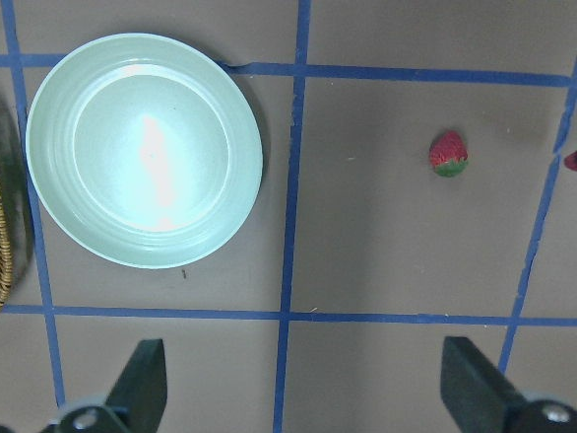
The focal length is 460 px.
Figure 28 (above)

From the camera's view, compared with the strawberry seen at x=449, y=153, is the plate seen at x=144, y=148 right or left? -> Left
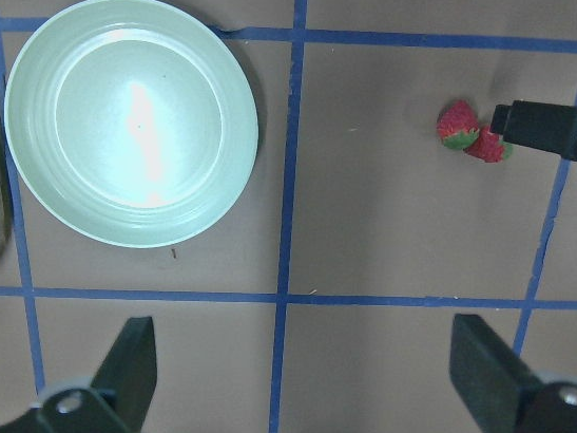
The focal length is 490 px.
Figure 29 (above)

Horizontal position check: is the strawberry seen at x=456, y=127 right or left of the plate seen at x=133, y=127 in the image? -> Right
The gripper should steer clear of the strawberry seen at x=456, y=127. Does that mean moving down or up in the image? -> Down
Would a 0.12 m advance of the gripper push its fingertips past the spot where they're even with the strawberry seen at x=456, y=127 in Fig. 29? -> Nope
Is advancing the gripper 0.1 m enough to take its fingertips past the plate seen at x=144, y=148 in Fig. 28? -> Nope
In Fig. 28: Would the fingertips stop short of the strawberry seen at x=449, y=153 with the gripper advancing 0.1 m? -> Yep
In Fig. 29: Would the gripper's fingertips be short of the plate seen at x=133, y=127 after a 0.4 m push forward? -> Nope
